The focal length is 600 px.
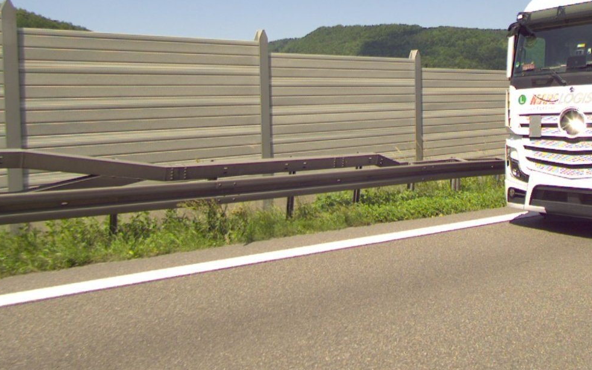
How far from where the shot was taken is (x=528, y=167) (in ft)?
28.3

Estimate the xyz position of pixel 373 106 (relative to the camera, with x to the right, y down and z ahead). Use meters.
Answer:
(1.60, -1.55, 12.16)

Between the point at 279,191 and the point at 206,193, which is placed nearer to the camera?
the point at 206,193

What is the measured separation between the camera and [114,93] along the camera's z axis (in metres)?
9.06

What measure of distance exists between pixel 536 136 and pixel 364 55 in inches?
172

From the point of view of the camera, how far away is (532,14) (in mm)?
8674

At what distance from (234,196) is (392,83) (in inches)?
222

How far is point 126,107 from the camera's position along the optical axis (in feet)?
30.1

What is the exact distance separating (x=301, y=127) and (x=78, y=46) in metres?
4.11

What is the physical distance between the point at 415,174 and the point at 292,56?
10.0ft

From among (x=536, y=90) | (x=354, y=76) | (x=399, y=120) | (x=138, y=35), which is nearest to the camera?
(x=536, y=90)

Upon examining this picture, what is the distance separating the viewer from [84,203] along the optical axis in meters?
7.02

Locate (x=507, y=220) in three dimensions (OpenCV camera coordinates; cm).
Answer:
(327, 53, 911)

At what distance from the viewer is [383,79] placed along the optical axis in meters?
12.2

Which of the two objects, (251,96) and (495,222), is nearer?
(495,222)

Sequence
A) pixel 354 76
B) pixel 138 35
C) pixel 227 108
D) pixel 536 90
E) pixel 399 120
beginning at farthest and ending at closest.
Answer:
pixel 399 120 > pixel 354 76 > pixel 227 108 > pixel 138 35 > pixel 536 90

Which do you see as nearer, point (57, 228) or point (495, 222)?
point (57, 228)

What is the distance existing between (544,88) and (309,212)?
3.89 metres

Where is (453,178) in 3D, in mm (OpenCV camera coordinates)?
(3176, -124, 11875)

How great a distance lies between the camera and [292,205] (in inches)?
358

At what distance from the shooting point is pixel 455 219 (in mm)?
9126

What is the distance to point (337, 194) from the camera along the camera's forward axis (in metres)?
10.1

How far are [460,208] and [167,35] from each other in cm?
555
